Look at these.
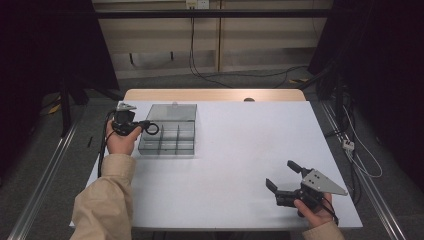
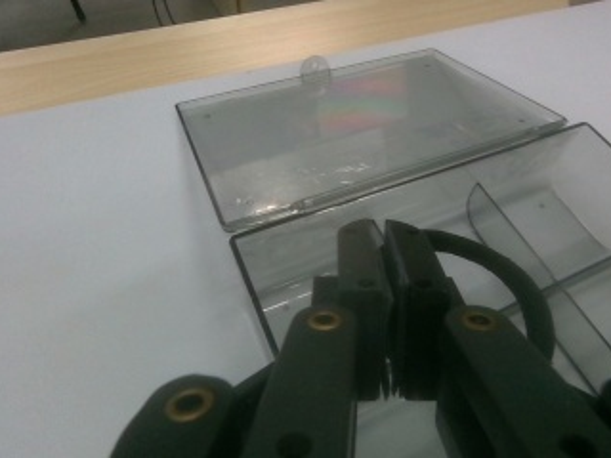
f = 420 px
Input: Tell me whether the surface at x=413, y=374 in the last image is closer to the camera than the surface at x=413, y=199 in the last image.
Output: yep
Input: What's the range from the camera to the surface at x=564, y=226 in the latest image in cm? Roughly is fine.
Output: Estimated at 21 centimetres.
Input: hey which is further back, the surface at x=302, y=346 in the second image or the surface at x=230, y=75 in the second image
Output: The surface at x=230, y=75 in the second image is the farther one.
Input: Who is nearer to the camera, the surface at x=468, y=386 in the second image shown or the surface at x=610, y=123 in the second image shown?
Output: The surface at x=468, y=386 in the second image shown is closest.
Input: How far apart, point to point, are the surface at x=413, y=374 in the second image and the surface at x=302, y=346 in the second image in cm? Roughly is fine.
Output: Best guess: 3 centimetres.
